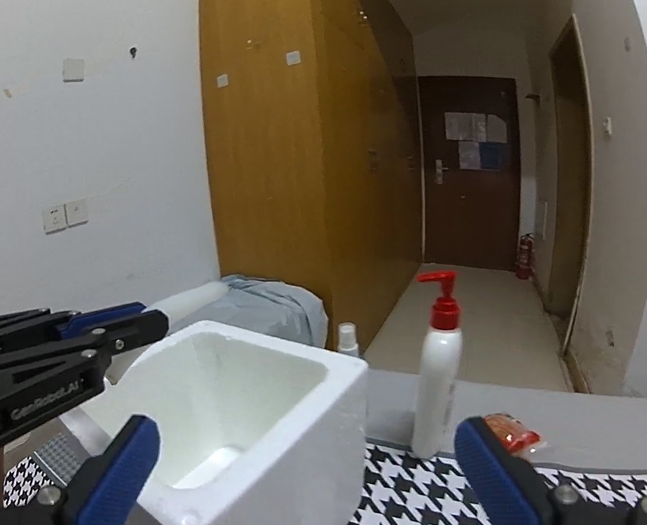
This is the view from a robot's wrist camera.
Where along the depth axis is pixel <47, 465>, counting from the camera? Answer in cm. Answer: 29.7
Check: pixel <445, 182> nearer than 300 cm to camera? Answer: no
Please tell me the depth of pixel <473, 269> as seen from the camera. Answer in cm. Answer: 356.8
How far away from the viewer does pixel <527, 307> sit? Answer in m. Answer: 2.539
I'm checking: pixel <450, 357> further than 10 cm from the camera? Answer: yes
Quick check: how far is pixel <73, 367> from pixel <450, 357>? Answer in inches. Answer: 11.7
